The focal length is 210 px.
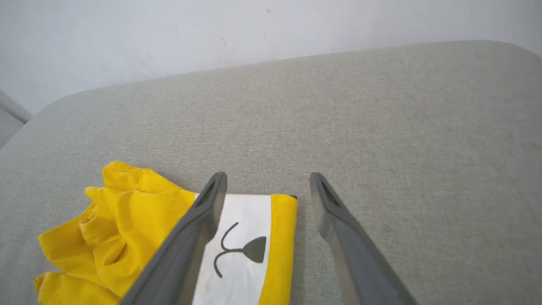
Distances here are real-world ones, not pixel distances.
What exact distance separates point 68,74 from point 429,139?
983mm

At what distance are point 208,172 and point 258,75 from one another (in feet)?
0.667

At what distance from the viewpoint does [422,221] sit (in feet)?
0.555

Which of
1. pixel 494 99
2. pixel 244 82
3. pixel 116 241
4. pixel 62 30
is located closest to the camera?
pixel 116 241

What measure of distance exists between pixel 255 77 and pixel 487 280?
1.179ft

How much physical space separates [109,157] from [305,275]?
30.4cm

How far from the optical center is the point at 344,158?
216 mm

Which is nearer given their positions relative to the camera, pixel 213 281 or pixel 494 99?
pixel 213 281

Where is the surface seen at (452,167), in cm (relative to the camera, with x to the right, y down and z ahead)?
(17.0, 1.6, 18.9)

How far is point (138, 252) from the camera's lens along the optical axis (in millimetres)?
168

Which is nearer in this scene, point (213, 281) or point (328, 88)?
point (213, 281)

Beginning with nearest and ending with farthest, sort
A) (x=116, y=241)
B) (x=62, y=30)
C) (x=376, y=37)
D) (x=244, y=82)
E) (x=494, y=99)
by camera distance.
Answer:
(x=116, y=241) → (x=494, y=99) → (x=244, y=82) → (x=376, y=37) → (x=62, y=30)

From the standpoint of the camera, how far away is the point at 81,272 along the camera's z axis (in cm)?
17.5

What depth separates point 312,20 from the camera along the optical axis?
45.6 centimetres

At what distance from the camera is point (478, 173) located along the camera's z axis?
0.596 feet

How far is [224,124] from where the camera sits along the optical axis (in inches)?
11.31

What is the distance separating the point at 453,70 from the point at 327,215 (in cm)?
33.5

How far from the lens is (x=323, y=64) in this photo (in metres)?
0.343

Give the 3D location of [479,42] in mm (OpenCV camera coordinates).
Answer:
(344, -178, 322)

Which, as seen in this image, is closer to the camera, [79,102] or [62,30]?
[79,102]

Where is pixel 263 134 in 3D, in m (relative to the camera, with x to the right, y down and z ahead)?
(-0.007, -0.020, 0.259)

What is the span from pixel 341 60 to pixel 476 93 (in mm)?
185

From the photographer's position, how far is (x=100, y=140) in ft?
1.089
